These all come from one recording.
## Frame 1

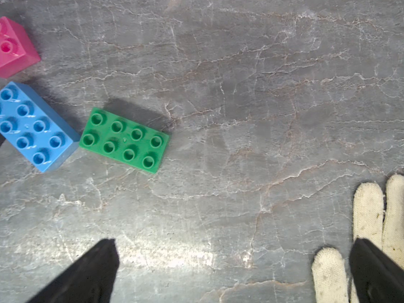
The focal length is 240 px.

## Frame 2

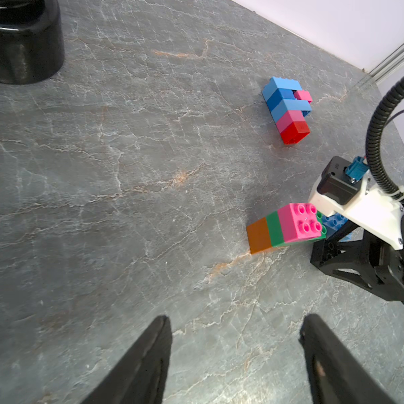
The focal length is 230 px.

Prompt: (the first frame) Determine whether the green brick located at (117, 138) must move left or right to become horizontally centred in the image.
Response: right

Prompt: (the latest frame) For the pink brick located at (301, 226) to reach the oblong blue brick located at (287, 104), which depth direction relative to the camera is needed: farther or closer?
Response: farther

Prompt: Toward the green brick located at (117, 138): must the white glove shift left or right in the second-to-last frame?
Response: left

